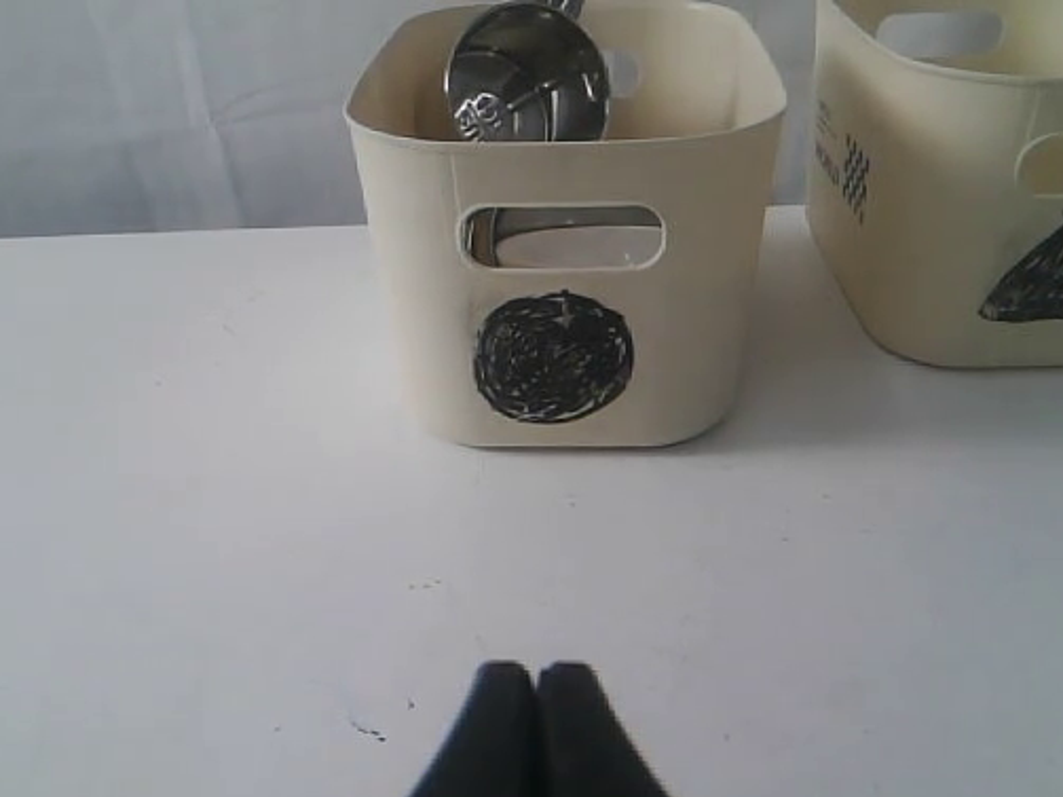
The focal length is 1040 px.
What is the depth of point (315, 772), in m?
0.33
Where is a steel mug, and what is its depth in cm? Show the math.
Location: (527, 77)
Opposite edges: (446, 70), (607, 70)
Size in pixels = 607 − 446 = 161 px
Physical size ≈ 7.4 cm
Distance = focal length × physical size ÷ size in pixels = 1040 × 7.4 ÷ 161 = 47.8 cm
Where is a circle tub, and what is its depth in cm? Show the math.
Location: (567, 275)
Opposite edges: (370, 224), (761, 224)
Size in pixels = 761 − 370 = 391 px
Physical size ≈ 15.6 cm
Distance = focal length × physical size ÷ size in pixels = 1040 × 15.6 ÷ 391 = 41.5 cm
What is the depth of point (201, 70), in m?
0.72
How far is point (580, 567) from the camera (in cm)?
40.3
